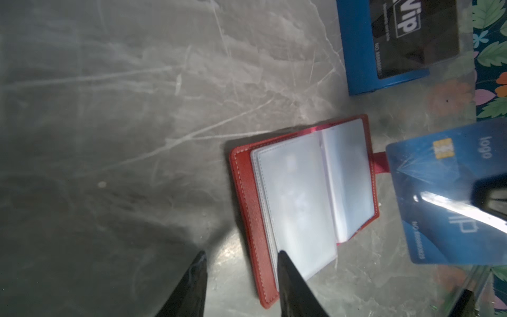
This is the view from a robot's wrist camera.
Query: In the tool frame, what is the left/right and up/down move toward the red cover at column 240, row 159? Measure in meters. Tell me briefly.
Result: You'd move 0.004 m to the left and 0.038 m up.
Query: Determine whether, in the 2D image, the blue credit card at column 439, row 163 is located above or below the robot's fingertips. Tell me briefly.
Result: In the 2D image, the blue credit card at column 439, row 163 is above the robot's fingertips.
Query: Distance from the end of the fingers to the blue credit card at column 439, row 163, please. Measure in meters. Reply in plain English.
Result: Straight-line range from the fingertips to the blue credit card at column 439, row 163: 0.153 m.
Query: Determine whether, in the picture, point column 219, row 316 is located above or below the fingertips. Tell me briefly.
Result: Point column 219, row 316 appears below the fingertips in the picture.
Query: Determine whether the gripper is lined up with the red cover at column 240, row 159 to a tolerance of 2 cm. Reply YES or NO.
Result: NO.
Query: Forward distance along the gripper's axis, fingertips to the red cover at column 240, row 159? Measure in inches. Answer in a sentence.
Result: The red cover at column 240, row 159 lies ahead of the gripper tips, along the gripper axis, by 1.4 in.
